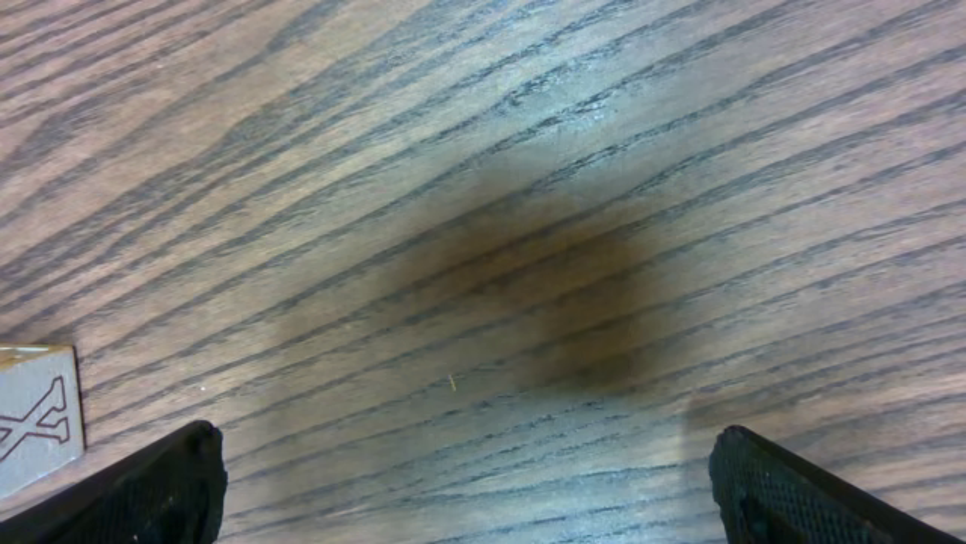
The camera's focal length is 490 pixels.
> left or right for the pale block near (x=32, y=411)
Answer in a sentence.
Compared with the jaws, the pale block near (x=32, y=411) is off to the left.
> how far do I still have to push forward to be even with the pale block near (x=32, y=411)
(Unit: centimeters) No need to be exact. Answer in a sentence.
Measured along the approach axis, the fingertips are short of the pale block near (x=32, y=411) by 2 centimeters.
